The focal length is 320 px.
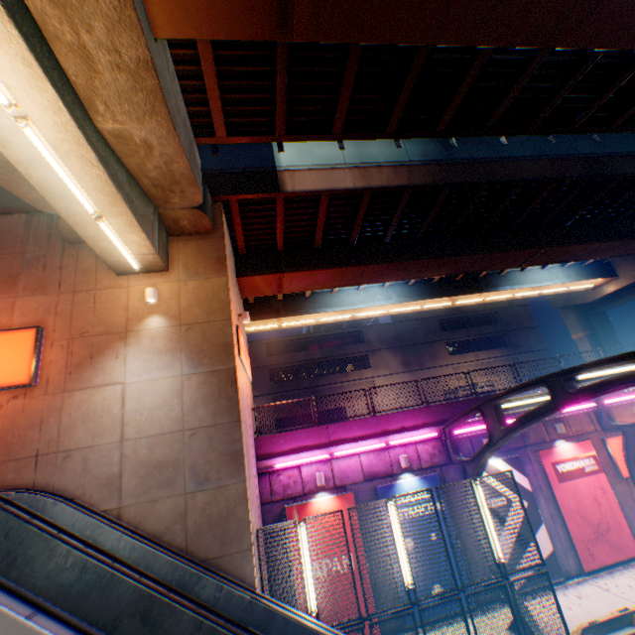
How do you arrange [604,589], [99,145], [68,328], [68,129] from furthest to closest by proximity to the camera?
1. [604,589]
2. [68,328]
3. [99,145]
4. [68,129]

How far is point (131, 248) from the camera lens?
8742 mm

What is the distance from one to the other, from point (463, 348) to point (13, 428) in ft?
131

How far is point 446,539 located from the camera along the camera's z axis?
1188cm

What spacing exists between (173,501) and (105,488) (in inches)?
65.7

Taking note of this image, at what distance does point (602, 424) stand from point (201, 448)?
16111mm

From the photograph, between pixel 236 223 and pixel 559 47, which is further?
pixel 236 223

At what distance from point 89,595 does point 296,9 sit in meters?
10.6

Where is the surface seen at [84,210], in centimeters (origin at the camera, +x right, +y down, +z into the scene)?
(-530, -243, 723)

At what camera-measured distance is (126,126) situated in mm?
6258

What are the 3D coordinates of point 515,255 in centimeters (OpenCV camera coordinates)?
(1067, -334, 1711)

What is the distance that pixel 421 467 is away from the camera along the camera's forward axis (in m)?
12.8

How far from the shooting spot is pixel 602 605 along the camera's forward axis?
1038 centimetres

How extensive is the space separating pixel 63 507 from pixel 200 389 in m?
3.78

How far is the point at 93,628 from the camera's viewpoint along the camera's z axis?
3.88 meters

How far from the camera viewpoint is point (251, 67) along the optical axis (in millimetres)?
7906

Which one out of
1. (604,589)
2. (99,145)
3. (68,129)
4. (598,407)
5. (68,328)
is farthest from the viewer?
(598,407)

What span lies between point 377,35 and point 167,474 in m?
11.0

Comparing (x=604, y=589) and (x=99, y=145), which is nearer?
(x=99, y=145)

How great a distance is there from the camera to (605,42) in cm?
723

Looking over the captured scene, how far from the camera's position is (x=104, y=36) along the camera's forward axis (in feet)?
16.1

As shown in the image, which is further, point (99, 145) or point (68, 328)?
point (68, 328)

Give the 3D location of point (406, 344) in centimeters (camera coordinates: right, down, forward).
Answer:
(1039, 319, 3716)
